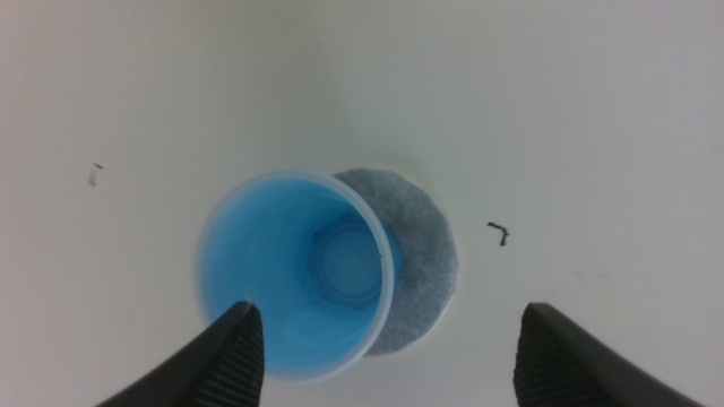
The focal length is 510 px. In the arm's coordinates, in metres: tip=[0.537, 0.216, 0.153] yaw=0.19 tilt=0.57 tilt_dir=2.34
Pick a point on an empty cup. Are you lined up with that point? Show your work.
Empty cup: pixel (296, 271)
Where the gripper would land: (469, 300)
Gap right in the image ~ -0.080 m
Gap up in the image ~ 0.012 m
Image right, in the arm's axes = (cos(yaw), sin(yaw)) = (cos(0.19), sin(0.19)) = (0.982, 0.189)
Image up, in the arm's axes = (-sin(yaw), cos(yaw)) = (-0.189, 0.982)
Move = gap right * image right + gap up * image up = -0.080 * (0.982, 0.189) + 0.012 * (-0.189, 0.982) = (-0.081, -0.003) m
New position = tip + move = (0.537, 0.216) + (-0.081, -0.003) = (0.456, 0.213) m
Length of the move = sqrt((-0.081)**2 + (-0.003)**2) = 0.081 m
Lined up (within 0.02 m)? 0.081 >= 0.02, so no
